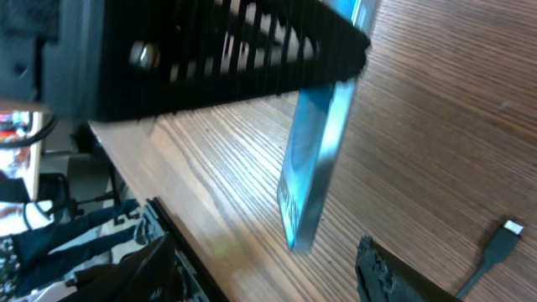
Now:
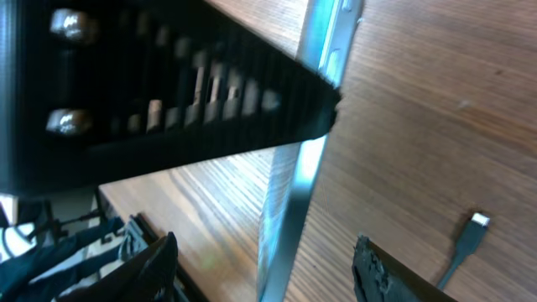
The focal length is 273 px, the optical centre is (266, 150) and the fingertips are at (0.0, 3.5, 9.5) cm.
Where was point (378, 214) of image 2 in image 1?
[401, 214]
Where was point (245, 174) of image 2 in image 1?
[264, 165]
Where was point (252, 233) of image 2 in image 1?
[267, 224]
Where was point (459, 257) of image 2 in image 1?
[486, 265]
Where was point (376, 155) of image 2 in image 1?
[403, 153]
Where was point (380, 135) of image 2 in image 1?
[408, 132]
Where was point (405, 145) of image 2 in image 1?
[436, 145]
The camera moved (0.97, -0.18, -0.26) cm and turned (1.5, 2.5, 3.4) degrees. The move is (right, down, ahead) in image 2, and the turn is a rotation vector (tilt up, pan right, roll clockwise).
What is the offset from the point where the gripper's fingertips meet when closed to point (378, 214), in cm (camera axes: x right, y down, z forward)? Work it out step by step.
Same point in image 1: (401, 214)
Lens distortion: small
Without the rotation = (401, 214) rotated by (-1.5, -2.5, -3.4) degrees = (391, 213)
Shift in x = 391 - 378 = 13 px
Pixels from centre = 391 - 266 = 125 px
Depth = (focal length * move right - pixels from centre * move ahead) / shift = (273 * 0.97 - 125 * (-0.26)) / 13 = (264.81 - (-32.5)) / 13 = 297.31 / 13 = 22.9 cm
Right of the camera = (x - centre x) * depth / focal length = (378 - 266) * 22.9 / 273 = 9.4 cm
Down from the camera = (y - centre y) * depth / focal length = (214 - 150) * 22.9 / 273 = 5.4 cm
Offset = (right, down, depth) - fingertips = (9.4, 5.4, 22.9) - (0.0, 3.5, 9.5) = (9.4, 1.9, 13.4) cm
Would the fingertips close on that exact spot? no
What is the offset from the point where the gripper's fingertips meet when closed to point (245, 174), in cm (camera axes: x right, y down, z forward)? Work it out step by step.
Same point in image 1: (264, 165)
Lens distortion: small
Without the rotation = (264, 165) rotated by (-1.5, -2.5, -3.4) degrees = (253, 173)
Shift in x = 253 - 245 = 8 px, too small to triangulate
Depth by eye: about 31.9 cm
Right of the camera = (x - centre x) * depth / focal length = (245 - 266) * 31.9 / 273 = -2.5 cm
Down from the camera = (y - centre y) * depth / focal length = (174 - 150) * 31.9 / 273 = 2.8 cm
Offset = (right, down, depth) - fingertips = (-2.5, 2.8, 31.9) - (0.0, 3.5, 9.5) = (-2.5, -0.7, 22.4) cm
Would the fingertips close on that exact spot? no
